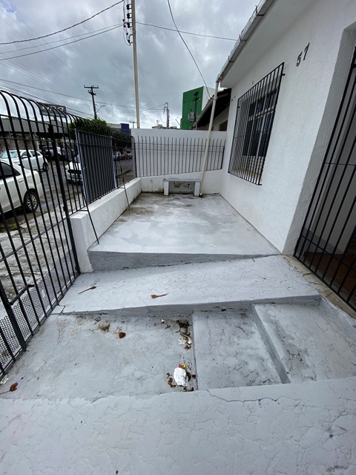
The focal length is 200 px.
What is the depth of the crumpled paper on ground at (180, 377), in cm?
167.9
